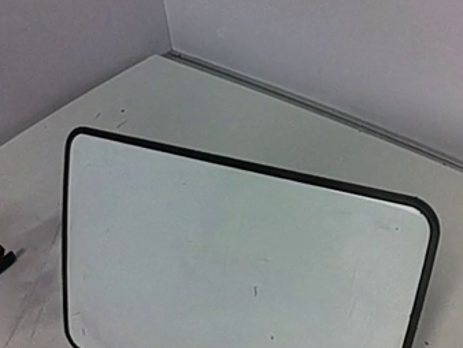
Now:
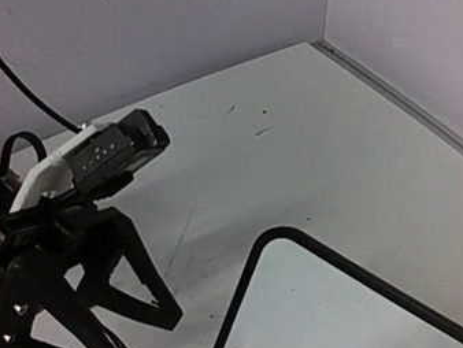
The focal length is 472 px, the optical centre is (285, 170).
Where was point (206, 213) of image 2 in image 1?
hidden
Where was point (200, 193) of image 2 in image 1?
hidden
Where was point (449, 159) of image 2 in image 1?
[272, 106]
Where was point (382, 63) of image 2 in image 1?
[217, 53]
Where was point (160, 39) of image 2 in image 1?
[35, 75]
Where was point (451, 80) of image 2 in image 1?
[265, 47]
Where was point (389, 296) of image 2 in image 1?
[133, 143]
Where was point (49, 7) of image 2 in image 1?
out of view
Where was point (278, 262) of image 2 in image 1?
[79, 151]
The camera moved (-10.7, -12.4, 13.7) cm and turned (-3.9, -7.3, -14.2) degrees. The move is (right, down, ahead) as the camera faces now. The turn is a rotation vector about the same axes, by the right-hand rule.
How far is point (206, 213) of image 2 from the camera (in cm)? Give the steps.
In image 1: hidden, so can't triangulate
Depth by eye ≈ 49.7 cm
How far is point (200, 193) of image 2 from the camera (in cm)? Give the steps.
In image 1: hidden, so can't triangulate
Depth by eye ≈ 51.8 cm
